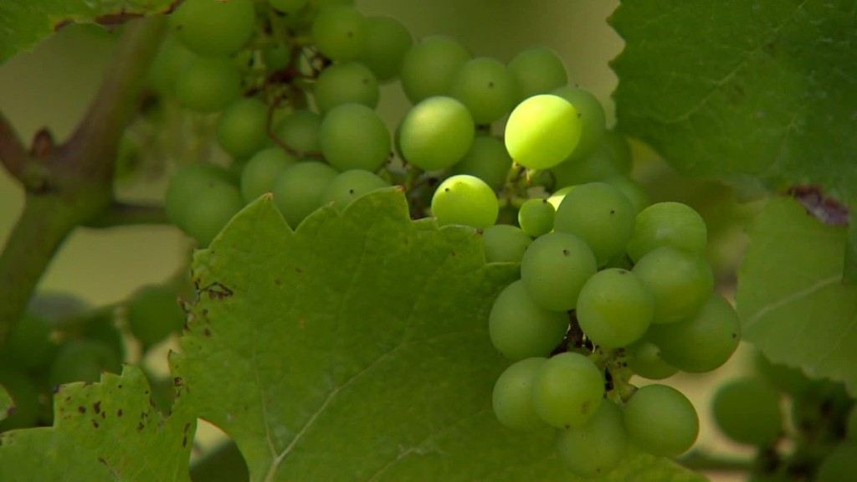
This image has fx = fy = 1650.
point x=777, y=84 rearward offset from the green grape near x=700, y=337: 0.04 m
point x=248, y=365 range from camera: 0.27 m
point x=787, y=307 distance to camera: 0.31 m
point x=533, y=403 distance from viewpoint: 0.25 m
